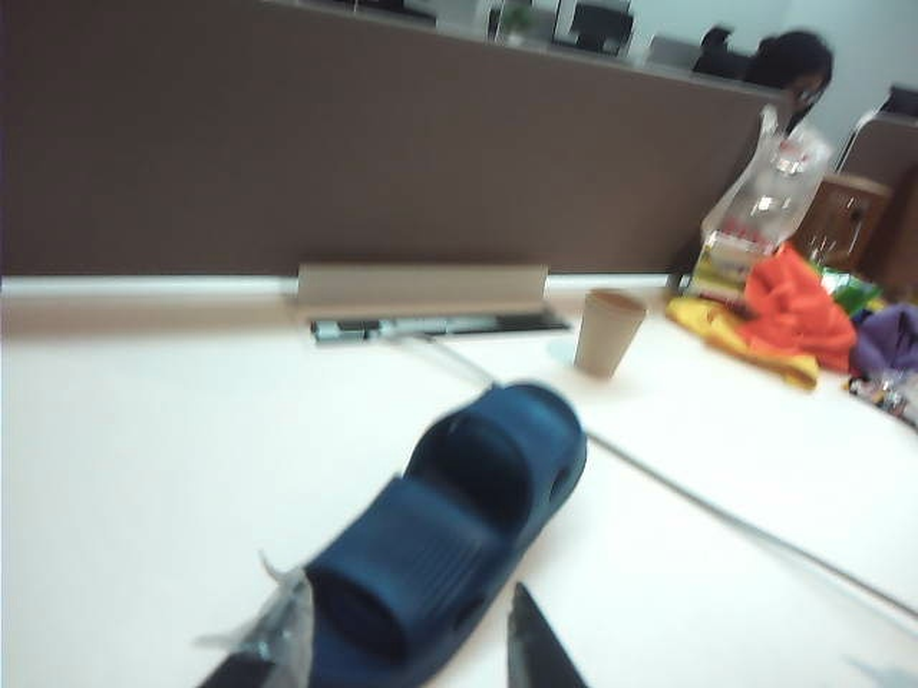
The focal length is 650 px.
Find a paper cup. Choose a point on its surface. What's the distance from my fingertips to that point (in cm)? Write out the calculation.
Where the fingertips would meet: at (407, 606), depth ≈ 9.5 cm
Paper cup: at (613, 316), depth ≈ 76.8 cm
Ahead = object depth - fingertip depth = 76.8 - 9.5 = 67.3 cm
Right of the fingertips ≈ 17.7 cm
Down from the fingertips ≈ -7.3 cm
Distance = √(ahead² + right² + down²) = √(67.3² + 17.7² + (-7.3)²) = 70.0 cm
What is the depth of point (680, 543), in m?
0.58
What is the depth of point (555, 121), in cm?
85.3
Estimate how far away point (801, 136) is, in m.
1.04
